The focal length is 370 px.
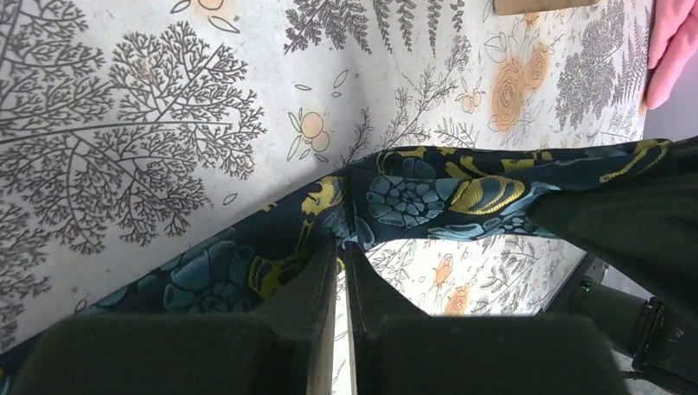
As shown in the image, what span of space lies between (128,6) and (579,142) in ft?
1.20

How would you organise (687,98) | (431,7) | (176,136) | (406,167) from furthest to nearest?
(687,98), (431,7), (406,167), (176,136)

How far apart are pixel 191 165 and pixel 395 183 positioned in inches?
2.64

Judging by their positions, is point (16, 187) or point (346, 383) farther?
point (346, 383)

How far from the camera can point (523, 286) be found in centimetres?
32.6

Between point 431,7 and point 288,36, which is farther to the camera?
point 431,7

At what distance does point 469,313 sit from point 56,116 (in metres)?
0.26

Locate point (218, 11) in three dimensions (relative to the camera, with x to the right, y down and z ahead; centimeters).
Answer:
(-3.8, -5.5, 10.9)

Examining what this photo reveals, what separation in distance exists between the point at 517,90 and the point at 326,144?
160 millimetres

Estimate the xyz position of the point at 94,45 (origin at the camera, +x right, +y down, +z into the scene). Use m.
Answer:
(-0.063, -0.038, 0.091)

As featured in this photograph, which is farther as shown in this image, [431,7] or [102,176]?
[431,7]

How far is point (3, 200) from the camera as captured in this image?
0.282 ft

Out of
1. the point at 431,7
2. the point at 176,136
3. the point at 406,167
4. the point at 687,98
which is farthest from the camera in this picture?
the point at 687,98

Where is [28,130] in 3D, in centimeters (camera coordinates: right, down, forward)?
(-7.5, -1.6, 8.6)

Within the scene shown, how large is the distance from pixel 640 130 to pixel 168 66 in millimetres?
589

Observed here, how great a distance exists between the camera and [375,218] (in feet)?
0.46

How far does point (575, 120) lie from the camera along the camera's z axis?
323 mm

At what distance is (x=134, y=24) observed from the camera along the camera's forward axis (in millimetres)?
96

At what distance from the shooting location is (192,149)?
0.11 m

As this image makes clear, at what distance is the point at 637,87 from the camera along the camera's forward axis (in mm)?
437

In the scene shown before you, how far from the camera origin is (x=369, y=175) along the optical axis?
13.7 centimetres

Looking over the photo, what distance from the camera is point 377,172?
0.14m

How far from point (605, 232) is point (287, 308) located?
0.10 m
